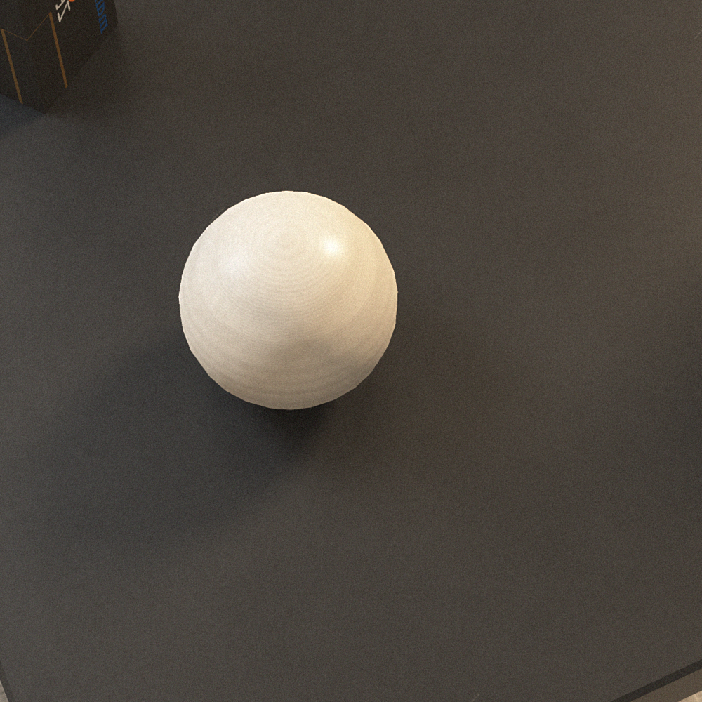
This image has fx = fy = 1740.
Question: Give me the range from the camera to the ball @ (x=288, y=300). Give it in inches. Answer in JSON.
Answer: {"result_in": 19.7}

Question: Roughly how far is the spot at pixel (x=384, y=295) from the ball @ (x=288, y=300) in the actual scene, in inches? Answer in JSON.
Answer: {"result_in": 1.3}

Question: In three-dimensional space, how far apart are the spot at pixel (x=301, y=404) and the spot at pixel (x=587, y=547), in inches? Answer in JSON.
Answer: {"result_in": 3.8}

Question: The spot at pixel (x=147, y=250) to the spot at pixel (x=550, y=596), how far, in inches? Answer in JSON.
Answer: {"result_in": 7.0}

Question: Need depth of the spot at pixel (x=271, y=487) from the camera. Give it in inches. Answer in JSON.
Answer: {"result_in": 21.2}

